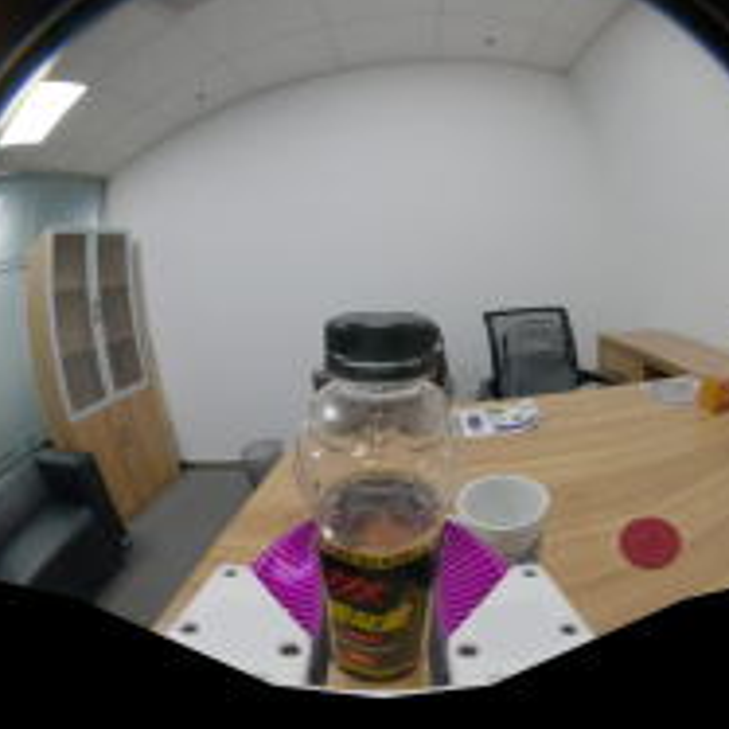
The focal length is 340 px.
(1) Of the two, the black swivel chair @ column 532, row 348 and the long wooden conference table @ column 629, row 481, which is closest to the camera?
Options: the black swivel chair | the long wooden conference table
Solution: the long wooden conference table
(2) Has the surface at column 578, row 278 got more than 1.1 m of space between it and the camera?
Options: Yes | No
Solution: Yes
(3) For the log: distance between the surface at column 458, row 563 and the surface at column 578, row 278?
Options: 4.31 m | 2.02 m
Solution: 2.02 m
